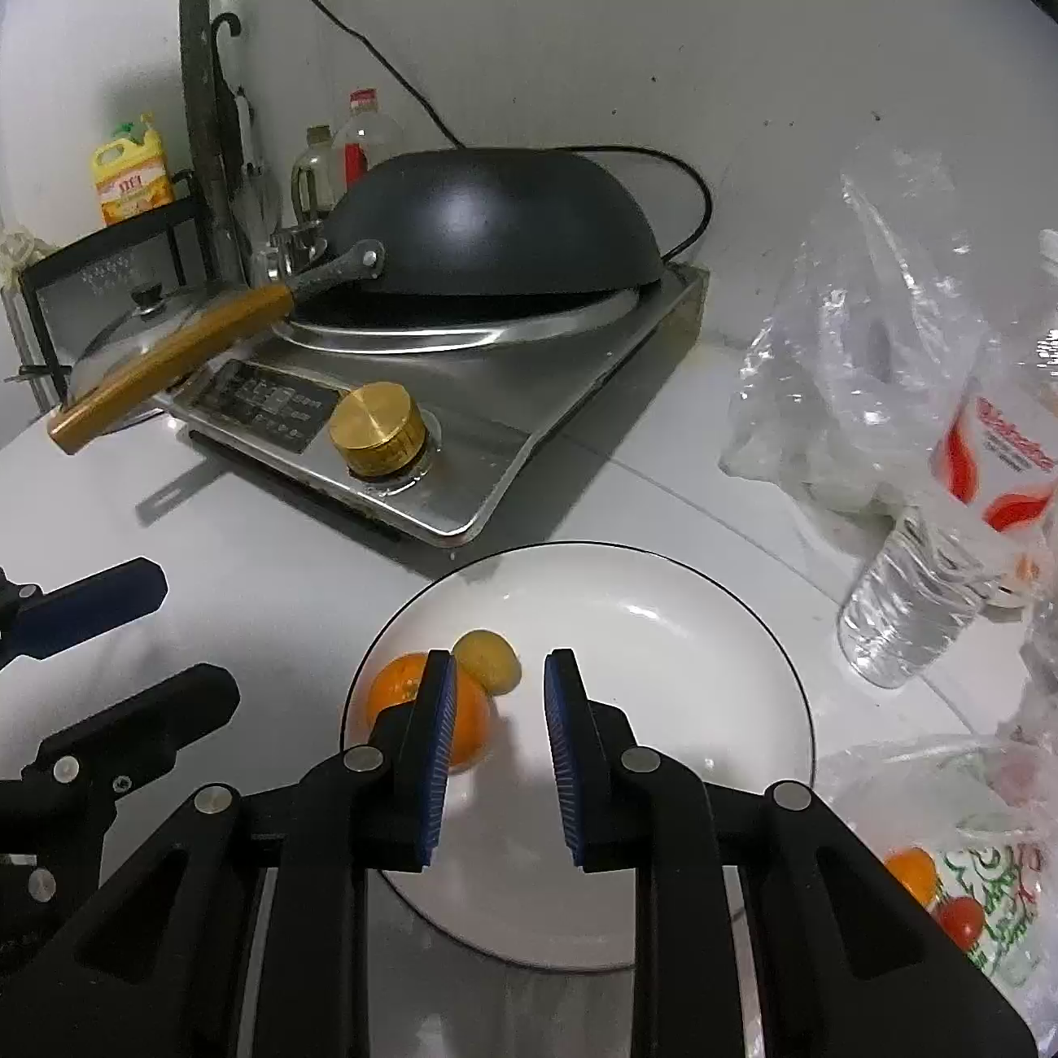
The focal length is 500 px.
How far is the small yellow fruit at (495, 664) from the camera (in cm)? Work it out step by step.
Real size ≈ 3.0 cm
Edge pixels: (464, 634), (516, 685)
Size in pixels = √((516 - 464)² + (685 - 634)²) = 73 px
Depth = focal length · real size / size in pixels = 500 · 3.0 / 73 = 20.5 cm
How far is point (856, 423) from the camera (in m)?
0.205
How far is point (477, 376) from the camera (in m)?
0.249
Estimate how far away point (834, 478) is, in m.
0.265
